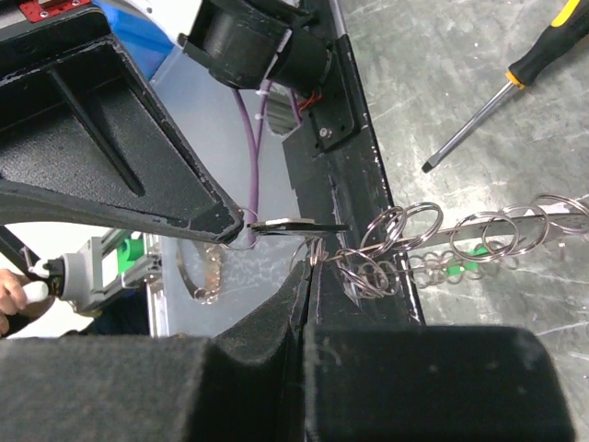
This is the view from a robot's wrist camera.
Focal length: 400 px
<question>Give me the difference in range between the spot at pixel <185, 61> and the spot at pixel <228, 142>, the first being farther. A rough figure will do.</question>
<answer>approx. 136 millimeters</answer>
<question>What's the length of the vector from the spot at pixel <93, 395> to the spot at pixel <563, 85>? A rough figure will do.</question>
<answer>approx. 328 millimeters</answer>
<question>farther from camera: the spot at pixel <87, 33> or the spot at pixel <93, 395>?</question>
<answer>the spot at pixel <87, 33></answer>
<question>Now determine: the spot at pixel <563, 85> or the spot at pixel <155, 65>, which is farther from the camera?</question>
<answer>the spot at pixel <155, 65></answer>
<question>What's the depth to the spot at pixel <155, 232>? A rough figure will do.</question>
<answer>approx. 151 millimeters</answer>
